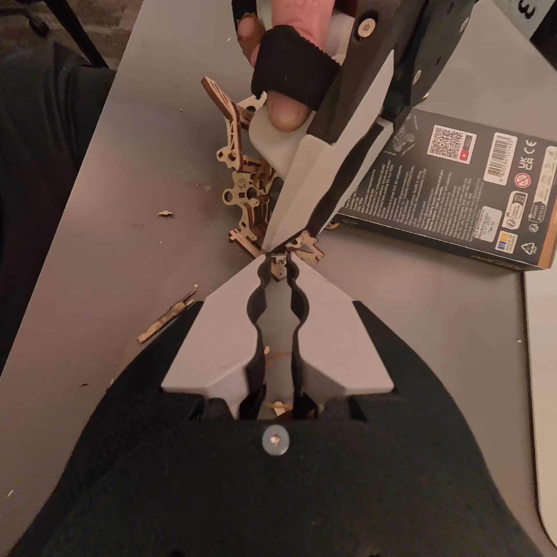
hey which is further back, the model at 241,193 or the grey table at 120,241 the grey table
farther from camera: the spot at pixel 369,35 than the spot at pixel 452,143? no
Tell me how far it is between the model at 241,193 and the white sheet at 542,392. ~25.2 cm
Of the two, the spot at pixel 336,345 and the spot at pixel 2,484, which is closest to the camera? the spot at pixel 336,345
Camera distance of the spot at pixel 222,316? ~8.6 cm
